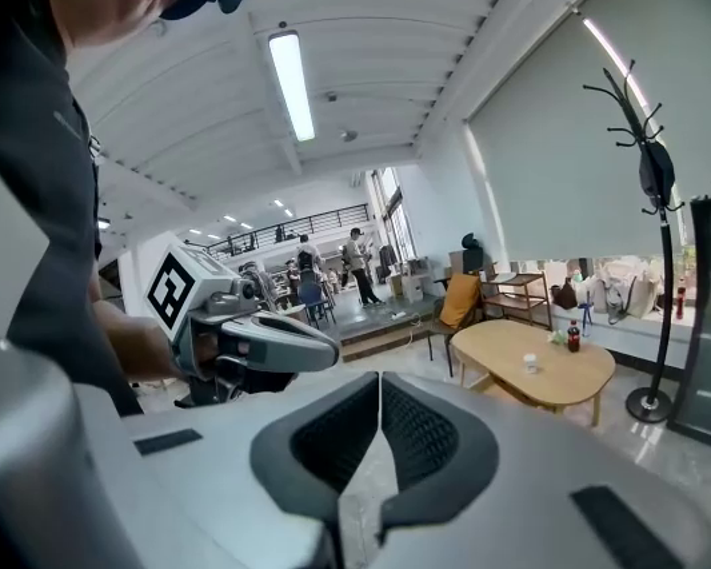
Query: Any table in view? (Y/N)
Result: Y
